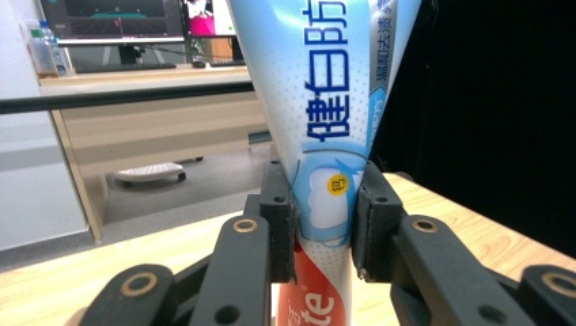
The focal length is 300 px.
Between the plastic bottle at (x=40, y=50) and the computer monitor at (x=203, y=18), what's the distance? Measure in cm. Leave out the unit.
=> 76.7
